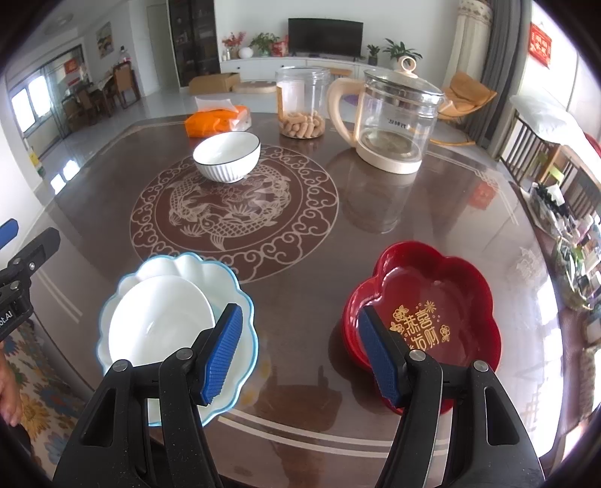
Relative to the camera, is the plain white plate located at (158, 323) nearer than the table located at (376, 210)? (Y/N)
Y

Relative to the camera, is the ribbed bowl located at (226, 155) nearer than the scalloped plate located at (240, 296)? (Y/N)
N

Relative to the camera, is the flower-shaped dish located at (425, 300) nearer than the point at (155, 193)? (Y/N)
Y

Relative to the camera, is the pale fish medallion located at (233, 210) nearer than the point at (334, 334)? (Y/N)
N

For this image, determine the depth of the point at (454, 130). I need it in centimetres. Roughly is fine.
177 centimetres from the camera.

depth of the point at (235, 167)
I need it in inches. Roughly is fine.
The point at (235, 167) sits about 12 inches away.

